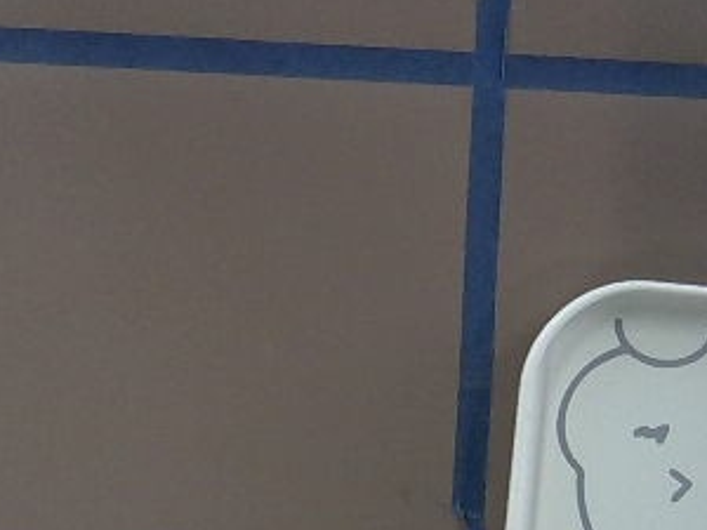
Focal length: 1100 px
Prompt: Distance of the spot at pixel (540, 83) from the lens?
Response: I'd estimate 13.1 in.

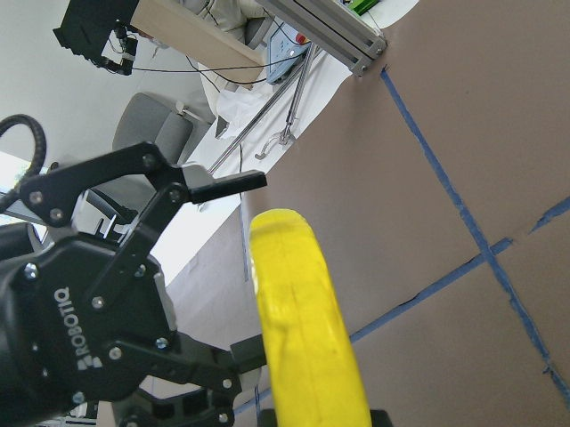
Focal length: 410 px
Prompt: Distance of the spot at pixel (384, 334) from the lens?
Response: I'd estimate 18.0 in.

